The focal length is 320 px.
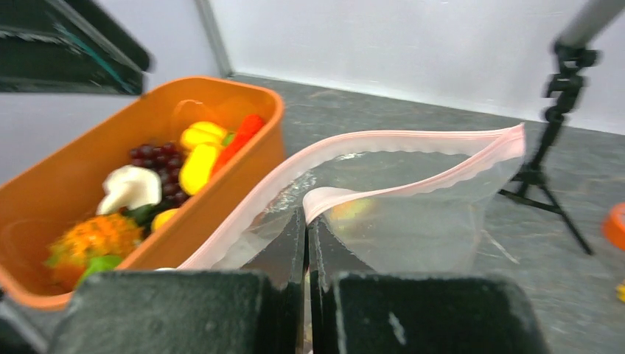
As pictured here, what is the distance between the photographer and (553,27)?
1.717ft

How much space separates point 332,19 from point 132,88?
0.635 m

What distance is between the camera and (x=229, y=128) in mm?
604

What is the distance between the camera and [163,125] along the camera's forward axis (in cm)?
58.3

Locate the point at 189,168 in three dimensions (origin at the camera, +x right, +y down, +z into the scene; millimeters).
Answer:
(-191, -15, 499)

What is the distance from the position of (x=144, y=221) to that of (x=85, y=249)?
102 mm

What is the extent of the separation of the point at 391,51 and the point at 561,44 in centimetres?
37.2

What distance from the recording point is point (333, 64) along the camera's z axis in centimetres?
78.1

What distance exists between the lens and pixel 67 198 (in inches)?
18.90

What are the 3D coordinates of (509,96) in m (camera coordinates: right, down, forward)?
(0.394, -0.161, 0.627)

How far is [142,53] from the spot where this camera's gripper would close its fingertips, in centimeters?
20.5

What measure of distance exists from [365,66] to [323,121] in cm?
17.2

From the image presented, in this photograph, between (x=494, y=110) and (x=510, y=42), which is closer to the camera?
(x=510, y=42)

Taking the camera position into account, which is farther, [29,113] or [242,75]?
[242,75]

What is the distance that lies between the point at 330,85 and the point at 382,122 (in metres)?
0.204

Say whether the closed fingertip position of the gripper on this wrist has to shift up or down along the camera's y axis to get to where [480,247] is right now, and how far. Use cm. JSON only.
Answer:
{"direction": "down", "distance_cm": 8.0}

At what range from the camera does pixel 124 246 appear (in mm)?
418

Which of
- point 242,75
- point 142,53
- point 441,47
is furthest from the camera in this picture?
point 242,75

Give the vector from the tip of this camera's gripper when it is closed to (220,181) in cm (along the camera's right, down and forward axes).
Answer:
(-10.4, -1.3, 22.1)

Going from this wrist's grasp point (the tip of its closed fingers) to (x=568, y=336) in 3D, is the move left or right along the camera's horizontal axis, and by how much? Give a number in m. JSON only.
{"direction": "right", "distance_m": 0.288}

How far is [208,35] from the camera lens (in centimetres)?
89.1

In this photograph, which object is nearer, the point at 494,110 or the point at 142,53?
the point at 142,53

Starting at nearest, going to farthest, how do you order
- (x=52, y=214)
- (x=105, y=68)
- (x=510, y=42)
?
(x=105, y=68), (x=52, y=214), (x=510, y=42)

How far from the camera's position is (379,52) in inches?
27.66

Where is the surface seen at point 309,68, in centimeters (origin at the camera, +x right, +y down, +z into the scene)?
(-0.5, -28.4, 82.7)

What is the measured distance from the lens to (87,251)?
383 millimetres

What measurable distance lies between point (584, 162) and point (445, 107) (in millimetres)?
260
